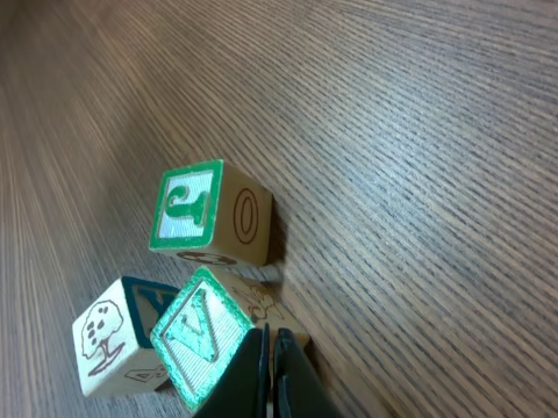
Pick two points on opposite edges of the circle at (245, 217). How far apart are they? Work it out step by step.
Real size ≈ 1.8 cm
Endpoints: (243, 189), (247, 243)
Apparent size = √((247 - 243)² + (243 - 189)²) = 54 px
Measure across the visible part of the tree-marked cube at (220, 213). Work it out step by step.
Real size ≈ 4.0 cm
Endpoints: (157, 201), (268, 222)
Apparent size = √((268 - 157)² + (222 - 201)²) = 113 px
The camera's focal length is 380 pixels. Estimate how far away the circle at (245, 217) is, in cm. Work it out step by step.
Depth = focal length · real size / apparent size = 380 · 1.8 / 54 = 12.7 cm
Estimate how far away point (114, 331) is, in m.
0.125
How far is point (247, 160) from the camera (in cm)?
15.8
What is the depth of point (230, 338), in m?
0.099
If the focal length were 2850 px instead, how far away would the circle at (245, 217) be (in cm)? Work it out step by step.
Depth = focal length · real size / apparent size = 2850 · 1.8 / 54 = 95.0 cm
